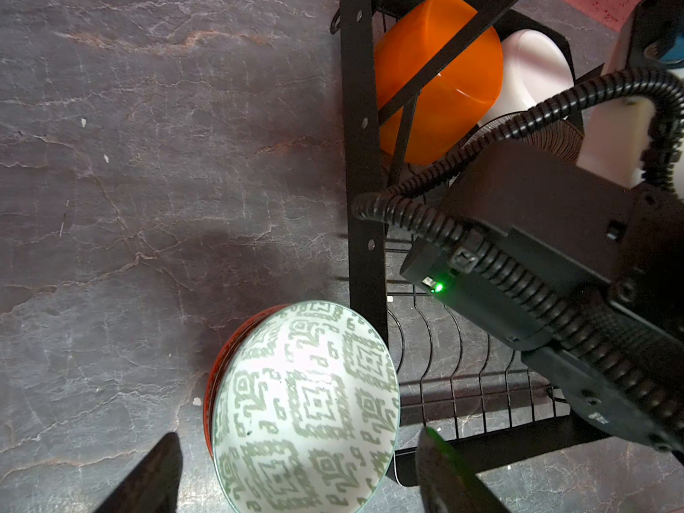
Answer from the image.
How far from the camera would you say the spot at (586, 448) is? 427 millimeters.
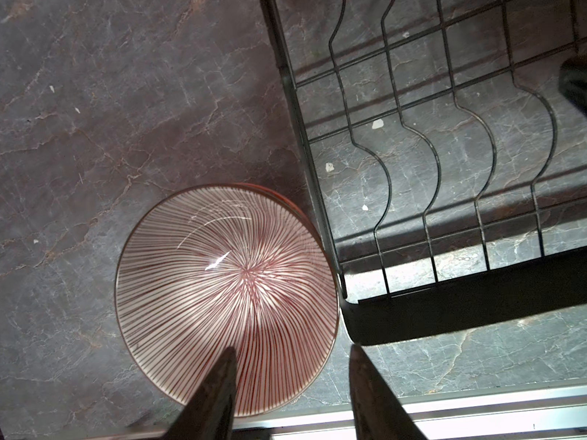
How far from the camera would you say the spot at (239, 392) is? 139 millimeters.
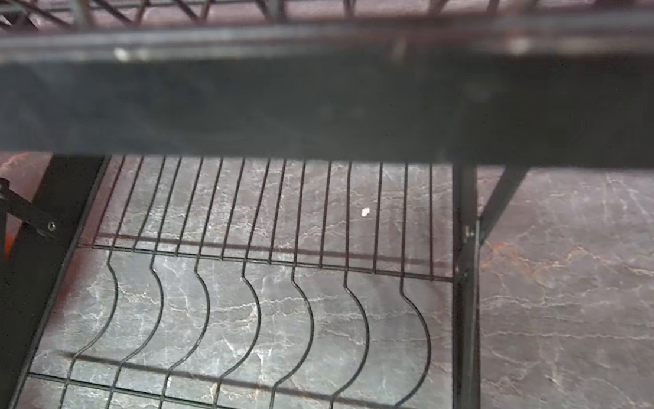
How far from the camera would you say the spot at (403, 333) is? 242 millimeters.
